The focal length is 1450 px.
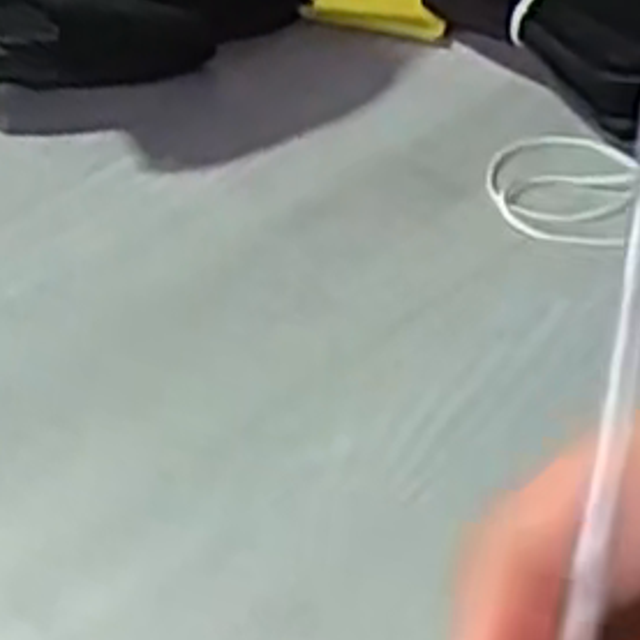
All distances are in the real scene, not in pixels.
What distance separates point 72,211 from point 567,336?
17.7 centimetres

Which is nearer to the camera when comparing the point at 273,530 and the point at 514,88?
the point at 273,530

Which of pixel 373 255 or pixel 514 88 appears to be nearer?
pixel 373 255

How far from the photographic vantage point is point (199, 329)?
16.77 inches

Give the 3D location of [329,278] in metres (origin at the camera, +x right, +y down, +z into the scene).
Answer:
(0.003, -0.013, 0.447)

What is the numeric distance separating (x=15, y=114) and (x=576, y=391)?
245 mm

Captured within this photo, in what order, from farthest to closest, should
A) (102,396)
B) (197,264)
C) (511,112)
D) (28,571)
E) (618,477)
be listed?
(511,112)
(197,264)
(102,396)
(28,571)
(618,477)

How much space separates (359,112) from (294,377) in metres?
0.148

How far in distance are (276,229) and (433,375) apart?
87 mm

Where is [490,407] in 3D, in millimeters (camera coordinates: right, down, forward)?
(46, 24, 394)

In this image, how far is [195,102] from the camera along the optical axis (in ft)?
1.789

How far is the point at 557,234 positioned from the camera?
45.5 centimetres

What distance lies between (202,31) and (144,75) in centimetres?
3.4

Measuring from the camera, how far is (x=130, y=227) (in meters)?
0.474

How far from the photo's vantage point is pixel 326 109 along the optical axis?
1.732 ft

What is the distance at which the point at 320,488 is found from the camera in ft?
1.226

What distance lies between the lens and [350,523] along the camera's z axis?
0.362 m

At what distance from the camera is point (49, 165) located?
515mm

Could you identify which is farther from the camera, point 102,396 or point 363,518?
point 102,396

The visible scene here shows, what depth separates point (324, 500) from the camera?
14.56 inches

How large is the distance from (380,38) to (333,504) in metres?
0.260

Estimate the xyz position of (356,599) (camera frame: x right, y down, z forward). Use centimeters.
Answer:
(0.9, 6.6, 34.0)

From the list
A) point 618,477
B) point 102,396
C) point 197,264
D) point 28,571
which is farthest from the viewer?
point 197,264
